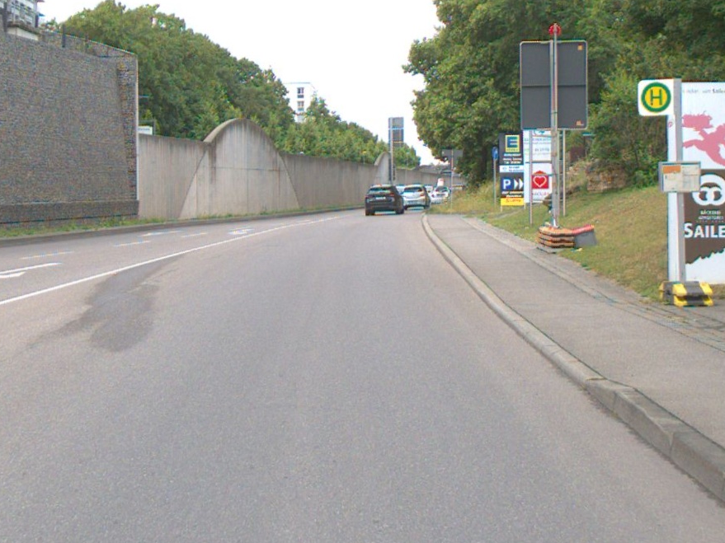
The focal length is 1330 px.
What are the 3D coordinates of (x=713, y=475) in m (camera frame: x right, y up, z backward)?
(1.83, -1.01, -7.18)

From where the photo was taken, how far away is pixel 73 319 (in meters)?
14.6

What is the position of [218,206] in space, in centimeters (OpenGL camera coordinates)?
(-664, 283, -6076)

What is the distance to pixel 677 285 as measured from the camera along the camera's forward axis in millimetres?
15577

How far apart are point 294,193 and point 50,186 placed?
3881 cm

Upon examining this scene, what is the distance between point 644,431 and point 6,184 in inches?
1245

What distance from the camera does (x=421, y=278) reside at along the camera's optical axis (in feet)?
66.4

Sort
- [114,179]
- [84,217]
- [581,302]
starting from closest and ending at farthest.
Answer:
[581,302] < [84,217] < [114,179]

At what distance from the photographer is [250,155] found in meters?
67.7

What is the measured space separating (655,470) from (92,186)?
128 ft

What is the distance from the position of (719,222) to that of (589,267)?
428 centimetres

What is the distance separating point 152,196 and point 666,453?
44.0 m

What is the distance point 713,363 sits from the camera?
1044 cm

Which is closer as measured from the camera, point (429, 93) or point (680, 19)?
point (680, 19)

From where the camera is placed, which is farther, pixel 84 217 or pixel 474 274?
pixel 84 217

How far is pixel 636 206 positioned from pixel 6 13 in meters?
22.4

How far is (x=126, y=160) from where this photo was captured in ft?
159

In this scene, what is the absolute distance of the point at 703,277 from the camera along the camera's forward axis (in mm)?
16832

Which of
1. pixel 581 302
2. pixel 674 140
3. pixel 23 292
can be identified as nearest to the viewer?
pixel 581 302

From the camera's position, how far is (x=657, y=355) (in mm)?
11005

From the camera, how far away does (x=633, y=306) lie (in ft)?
49.5

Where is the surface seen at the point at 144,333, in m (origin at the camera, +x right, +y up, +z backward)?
(-2.23, -0.60, -13.58)

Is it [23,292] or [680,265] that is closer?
[680,265]
